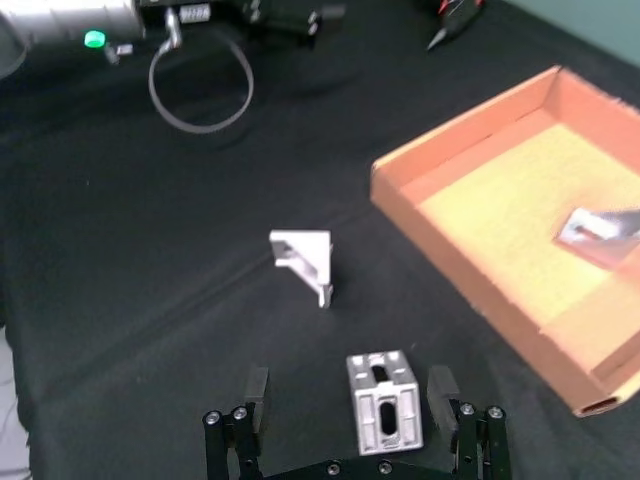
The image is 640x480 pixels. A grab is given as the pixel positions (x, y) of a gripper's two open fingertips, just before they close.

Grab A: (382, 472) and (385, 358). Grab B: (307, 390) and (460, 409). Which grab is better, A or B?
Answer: B

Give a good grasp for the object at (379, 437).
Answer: [[333, 404], [430, 394]]

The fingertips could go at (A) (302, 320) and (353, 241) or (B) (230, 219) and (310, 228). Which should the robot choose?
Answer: A

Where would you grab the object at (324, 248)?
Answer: [[292, 282], [341, 251]]

